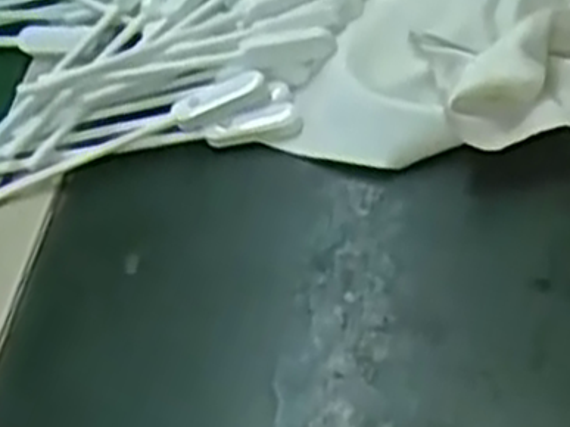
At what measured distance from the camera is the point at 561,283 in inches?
16.92

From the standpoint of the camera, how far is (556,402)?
397 mm

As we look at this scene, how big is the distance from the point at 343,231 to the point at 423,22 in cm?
11.7

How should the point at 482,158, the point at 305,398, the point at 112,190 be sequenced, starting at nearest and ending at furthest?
the point at 305,398
the point at 482,158
the point at 112,190

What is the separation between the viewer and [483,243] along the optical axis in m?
0.452

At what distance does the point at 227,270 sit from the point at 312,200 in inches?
1.99

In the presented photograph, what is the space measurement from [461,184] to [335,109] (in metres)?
0.073

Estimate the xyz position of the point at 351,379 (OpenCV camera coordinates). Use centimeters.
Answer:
(2.6, 6.3, 42.4)

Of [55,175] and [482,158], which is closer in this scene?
[482,158]

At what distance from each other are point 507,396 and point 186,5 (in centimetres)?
27.8

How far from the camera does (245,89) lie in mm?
507

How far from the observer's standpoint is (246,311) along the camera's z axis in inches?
17.78

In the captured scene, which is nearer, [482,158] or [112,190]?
[482,158]

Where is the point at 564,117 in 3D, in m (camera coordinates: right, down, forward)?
(0.122, -0.042, 0.467)

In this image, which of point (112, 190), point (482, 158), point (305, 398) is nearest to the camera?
point (305, 398)

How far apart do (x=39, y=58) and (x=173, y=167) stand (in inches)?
4.62

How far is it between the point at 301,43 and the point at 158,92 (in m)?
0.071

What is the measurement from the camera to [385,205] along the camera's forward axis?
47.7 centimetres

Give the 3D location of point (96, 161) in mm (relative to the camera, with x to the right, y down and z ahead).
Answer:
(-85, -24, 522)

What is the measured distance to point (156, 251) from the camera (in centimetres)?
48.2

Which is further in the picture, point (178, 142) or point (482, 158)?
point (178, 142)

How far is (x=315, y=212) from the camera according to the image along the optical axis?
48.5 centimetres

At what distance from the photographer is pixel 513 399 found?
39.9cm
